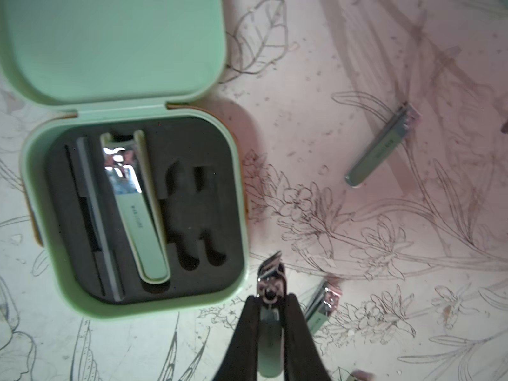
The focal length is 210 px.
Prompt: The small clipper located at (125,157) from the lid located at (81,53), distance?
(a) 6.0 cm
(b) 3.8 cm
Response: (a)

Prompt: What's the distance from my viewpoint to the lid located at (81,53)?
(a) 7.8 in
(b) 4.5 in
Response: (b)

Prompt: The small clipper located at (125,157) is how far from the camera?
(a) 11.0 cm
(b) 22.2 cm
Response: (a)

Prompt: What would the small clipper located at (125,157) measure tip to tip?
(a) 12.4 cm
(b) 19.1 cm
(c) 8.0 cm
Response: (c)

